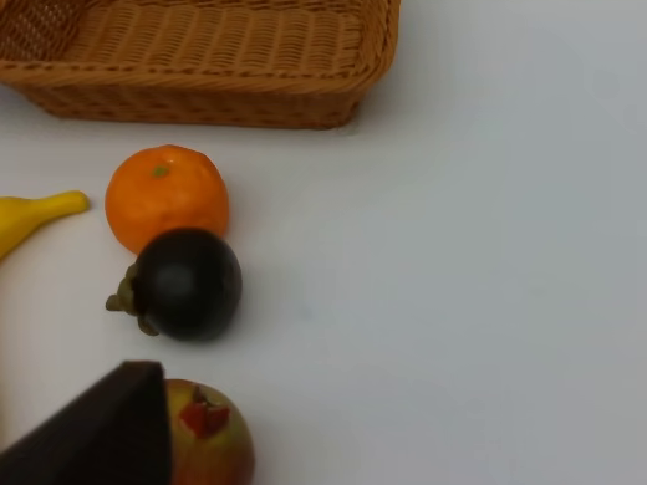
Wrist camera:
<question>i need the depth for the mangosteen
Use mm. No need to be exact.</question>
<answer>395</answer>
<question>Which of these two is further from the camera: the light orange-brown basket, the pomegranate?</question>
<answer>light orange-brown basket</answer>
<question>If you measured straight from the pomegranate at (205, 443) to the mangosteen at (188, 284) with a ruler, what would you get in mm? No need to be exact.</question>
<answer>99</answer>
<question>Give your best guess for how wide the mangosteen is. Use mm. No need to be exact.</question>
<answer>59</answer>
